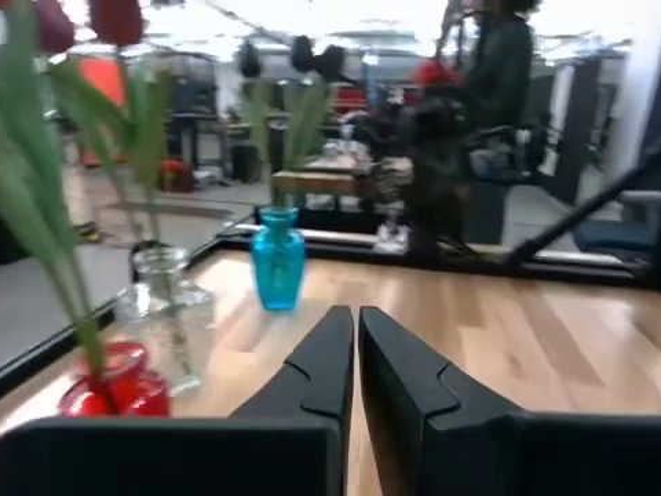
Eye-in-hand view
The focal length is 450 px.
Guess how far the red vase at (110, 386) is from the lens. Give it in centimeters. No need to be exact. ~21cm
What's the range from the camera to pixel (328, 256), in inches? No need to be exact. ~31in
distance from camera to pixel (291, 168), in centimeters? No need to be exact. ~59cm
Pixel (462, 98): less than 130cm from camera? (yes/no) yes
